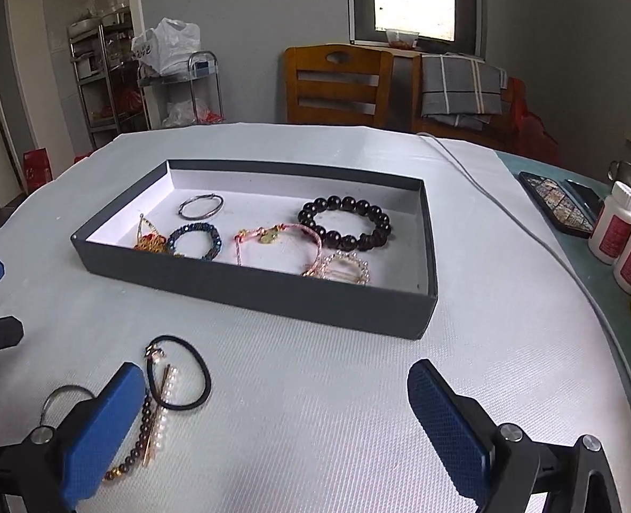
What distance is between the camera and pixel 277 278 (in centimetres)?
19.9

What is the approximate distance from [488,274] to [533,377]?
0.347ft

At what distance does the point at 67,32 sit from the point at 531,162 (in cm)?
282.9

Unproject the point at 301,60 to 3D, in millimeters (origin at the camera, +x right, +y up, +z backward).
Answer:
(-32, 750, -1096)

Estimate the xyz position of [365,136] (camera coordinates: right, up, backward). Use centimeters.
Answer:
(9.0, 20.8, -54.0)

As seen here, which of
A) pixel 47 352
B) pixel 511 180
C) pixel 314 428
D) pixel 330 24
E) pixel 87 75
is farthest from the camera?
pixel 87 75

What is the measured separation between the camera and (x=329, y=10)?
1012mm

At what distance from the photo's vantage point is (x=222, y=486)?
129mm

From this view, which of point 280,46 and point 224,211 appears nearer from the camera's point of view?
point 224,211

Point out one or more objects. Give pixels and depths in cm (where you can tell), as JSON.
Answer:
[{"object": "box", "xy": [256, 294], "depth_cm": 21.3}, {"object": "phone", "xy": [554, 200]}, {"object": "pearl bar clip", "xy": [159, 431], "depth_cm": 14.7}, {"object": "dark bead strand", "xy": [128, 459]}, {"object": "thin metal ring", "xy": [64, 401]}, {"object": "grey cable", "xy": [506, 208]}]

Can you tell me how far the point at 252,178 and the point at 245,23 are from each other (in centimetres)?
111.9

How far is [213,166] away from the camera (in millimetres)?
350

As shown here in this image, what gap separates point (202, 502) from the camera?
0.121m

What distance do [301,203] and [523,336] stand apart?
9.68 inches

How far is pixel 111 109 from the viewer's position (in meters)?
1.965

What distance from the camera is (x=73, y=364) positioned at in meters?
0.175

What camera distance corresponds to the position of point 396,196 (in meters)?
0.324

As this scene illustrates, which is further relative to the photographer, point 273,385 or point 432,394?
point 273,385
